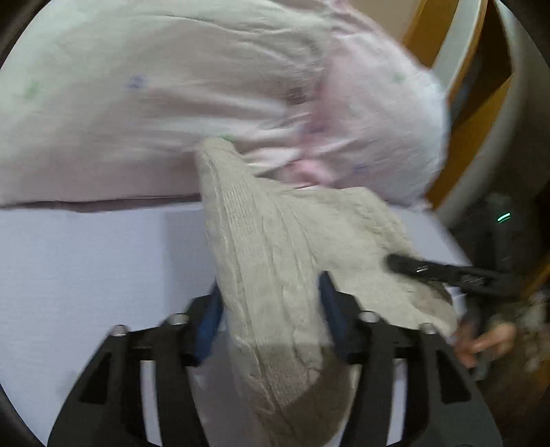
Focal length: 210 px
Input: i need the depth for the beige ribbed knit garment @ column 275, row 248
Output: Approximately 0.115 meters
Input: i need the depth for the spot at column 338, row 139
Output: Approximately 0.322 meters
Input: i need the depth for the spot at column 230, row 405
Output: Approximately 0.110 meters
